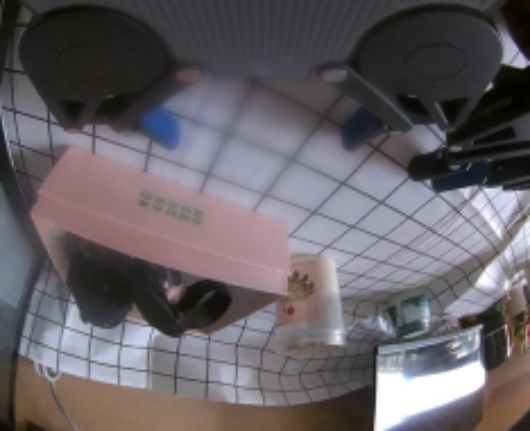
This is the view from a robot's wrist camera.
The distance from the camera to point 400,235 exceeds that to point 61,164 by 10.5 cm.
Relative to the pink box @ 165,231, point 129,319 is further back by 14.0 cm.
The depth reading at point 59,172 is 12.5 cm.
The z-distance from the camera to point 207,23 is 3.9 cm.
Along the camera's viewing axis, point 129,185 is 15.1 cm out.
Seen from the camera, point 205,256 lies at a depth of 15.2 cm.
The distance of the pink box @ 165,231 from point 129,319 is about 23.4 cm.
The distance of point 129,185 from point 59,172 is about 5.4 cm.
